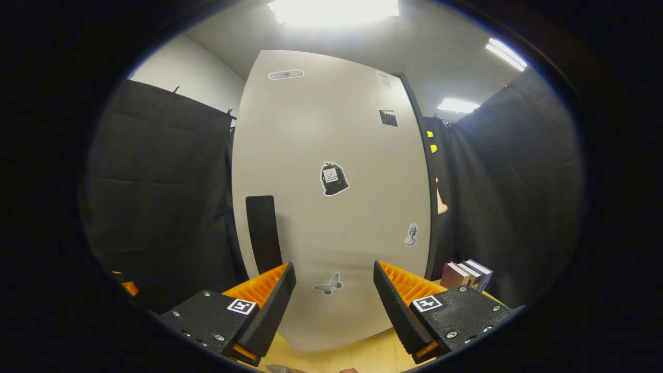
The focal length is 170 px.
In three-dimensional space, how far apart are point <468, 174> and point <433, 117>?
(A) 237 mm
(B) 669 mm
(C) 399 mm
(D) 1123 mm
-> (B) 669 mm
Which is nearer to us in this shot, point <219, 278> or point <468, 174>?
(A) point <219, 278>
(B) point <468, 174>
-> (A) point <219, 278>
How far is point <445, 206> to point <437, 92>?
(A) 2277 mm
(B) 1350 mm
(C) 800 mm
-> (A) 2277 mm
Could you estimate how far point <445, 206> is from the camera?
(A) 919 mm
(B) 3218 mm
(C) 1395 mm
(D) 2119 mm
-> (A) 919 mm
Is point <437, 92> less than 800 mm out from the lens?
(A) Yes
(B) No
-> (B) No
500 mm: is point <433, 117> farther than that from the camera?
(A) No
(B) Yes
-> (B) Yes
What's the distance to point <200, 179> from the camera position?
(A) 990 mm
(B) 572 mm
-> (B) 572 mm
